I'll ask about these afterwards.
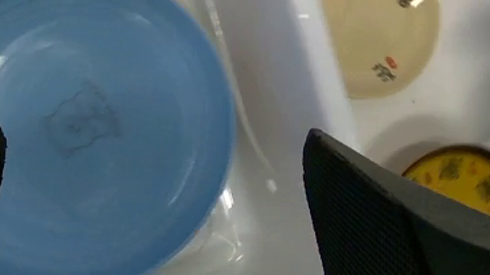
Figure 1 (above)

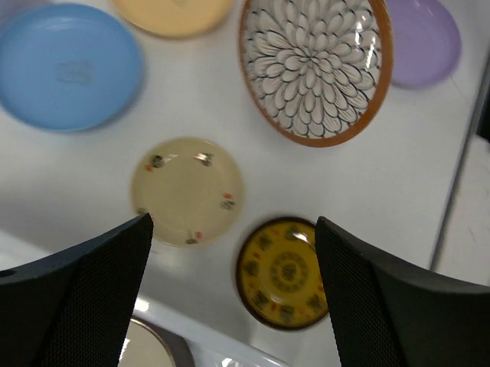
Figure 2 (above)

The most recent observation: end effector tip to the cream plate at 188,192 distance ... 10.9 in
